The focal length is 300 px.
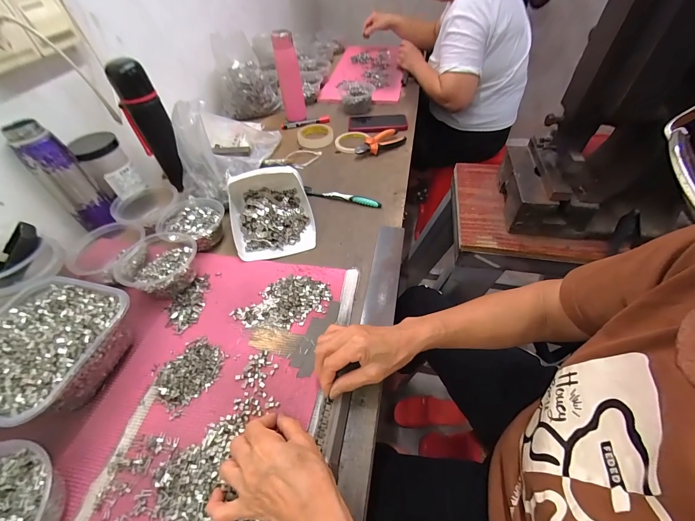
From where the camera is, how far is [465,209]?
0.658 m

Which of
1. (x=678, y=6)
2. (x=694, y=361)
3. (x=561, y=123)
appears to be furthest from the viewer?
(x=561, y=123)

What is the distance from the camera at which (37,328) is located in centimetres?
37.9

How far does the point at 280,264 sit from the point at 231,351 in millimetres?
166

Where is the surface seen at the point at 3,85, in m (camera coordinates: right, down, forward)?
(-0.541, -0.276, 0.467)

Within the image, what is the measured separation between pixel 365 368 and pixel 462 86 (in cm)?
94.8

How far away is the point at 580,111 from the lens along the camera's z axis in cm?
48.3

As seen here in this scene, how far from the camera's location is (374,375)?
34.4 centimetres

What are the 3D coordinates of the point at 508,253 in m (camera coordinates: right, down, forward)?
(0.319, -0.013, 0.587)

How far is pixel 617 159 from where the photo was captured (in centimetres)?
50.1

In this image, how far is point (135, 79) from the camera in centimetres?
54.1

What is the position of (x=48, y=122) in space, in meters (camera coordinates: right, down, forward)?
(-0.530, -0.245, 0.526)

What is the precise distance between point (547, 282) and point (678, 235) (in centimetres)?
16.2

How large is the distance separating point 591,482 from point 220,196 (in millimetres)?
669

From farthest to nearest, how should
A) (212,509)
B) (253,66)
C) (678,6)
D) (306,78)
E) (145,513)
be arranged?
1. (306,78)
2. (253,66)
3. (678,6)
4. (145,513)
5. (212,509)

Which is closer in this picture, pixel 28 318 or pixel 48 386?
pixel 48 386

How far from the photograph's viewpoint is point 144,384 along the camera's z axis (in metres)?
0.399

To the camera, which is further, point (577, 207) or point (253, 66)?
point (253, 66)

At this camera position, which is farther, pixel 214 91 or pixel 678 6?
pixel 214 91

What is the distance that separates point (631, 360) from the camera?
25.3 cm

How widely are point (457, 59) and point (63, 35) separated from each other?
91.9cm

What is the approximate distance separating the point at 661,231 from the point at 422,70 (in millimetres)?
875

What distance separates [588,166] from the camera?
20.58 inches
